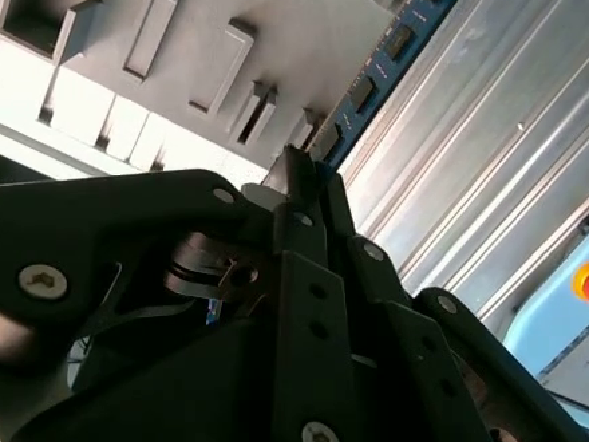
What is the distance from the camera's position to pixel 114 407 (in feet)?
0.211

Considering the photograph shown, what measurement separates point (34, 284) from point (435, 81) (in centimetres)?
30.5

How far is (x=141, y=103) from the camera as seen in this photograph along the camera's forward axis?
331mm

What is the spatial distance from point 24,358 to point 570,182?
0.381 metres

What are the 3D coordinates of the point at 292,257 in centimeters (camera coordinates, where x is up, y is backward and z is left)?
(-0.7, -10.4, 0.0)

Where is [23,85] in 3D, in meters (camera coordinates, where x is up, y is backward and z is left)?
(0.087, -0.330, 0.173)

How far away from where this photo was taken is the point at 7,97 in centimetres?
33.4

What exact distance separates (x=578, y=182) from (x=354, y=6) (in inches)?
7.87

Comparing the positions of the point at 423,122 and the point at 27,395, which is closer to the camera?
the point at 27,395

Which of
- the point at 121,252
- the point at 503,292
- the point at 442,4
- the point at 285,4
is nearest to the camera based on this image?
the point at 121,252

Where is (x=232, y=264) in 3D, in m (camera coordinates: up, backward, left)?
(-0.009, -0.114, 0.013)

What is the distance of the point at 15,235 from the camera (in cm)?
7.8

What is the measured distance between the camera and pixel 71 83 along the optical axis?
1.082 feet

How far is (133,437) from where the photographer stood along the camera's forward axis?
2.45 inches

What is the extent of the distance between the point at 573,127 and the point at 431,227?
11.1cm

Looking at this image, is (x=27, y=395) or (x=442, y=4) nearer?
(x=27, y=395)

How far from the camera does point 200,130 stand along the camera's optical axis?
13.41 inches

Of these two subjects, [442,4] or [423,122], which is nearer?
[442,4]

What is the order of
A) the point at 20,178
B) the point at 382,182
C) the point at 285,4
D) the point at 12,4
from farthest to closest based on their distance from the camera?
the point at 20,178 → the point at 382,182 → the point at 285,4 → the point at 12,4

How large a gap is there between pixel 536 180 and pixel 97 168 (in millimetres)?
303

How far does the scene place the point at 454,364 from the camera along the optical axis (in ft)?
0.315

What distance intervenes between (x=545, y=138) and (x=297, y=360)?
33.0 cm

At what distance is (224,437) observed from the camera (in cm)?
6.8
